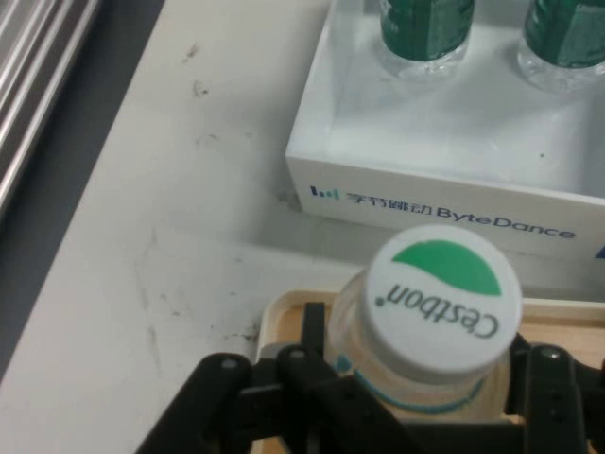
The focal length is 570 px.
Give the depth of the spot at (430, 99) relative to the camera. [cm] Just the number. 40.2
At what distance from the camera does the spot at (107, 206) appear? [cm] Just the number. 41.0
Can you tell how far the spot at (76, 270) is from the camera? [cm] Just the number. 39.4
I need to know which is nearer the camera, the spot at (146, 96) or the spot at (518, 168). spot at (518, 168)
Estimate the camera's range to the spot at (201, 87). [cm] Just the number. 43.8
Q: distance between the spot at (518, 168) and the spot at (146, 96)? [cm] Just the number. 27.6
How far from the camera would you say the spot at (95, 219) is? [cm] Just the number. 40.8
